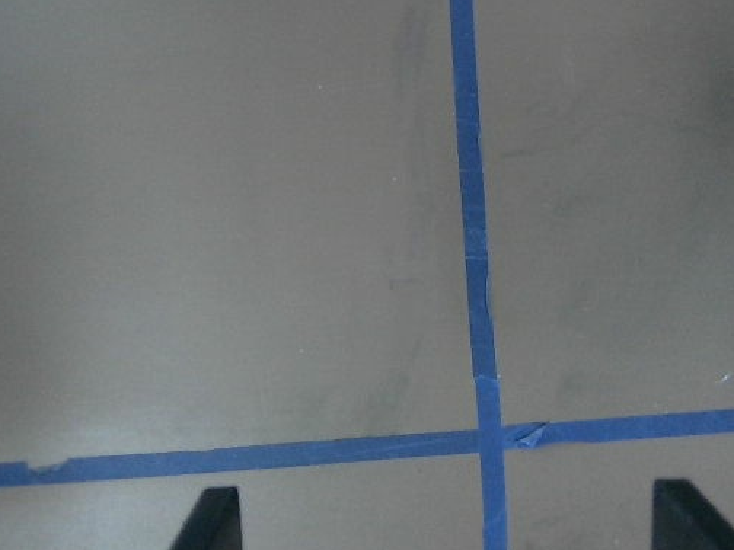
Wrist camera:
- spatial distance pixel (143, 435) to pixel (299, 368) (centimetres): 6.8
- range to pixel (299, 368) (centimetres): 28.0
- pixel (342, 297) distance to camera (centimetres): 28.0
- estimated depth of pixel (663, 463) (centimetres): 28.5
- pixel (232, 297) depth from viewpoint (centimetres): 27.9
- pixel (143, 435) depth estimate (centimetres): 28.0
- pixel (466, 416) distance to camera (centimetres): 28.2
- pixel (692, 344) depth (from camera) (centimetres): 28.3
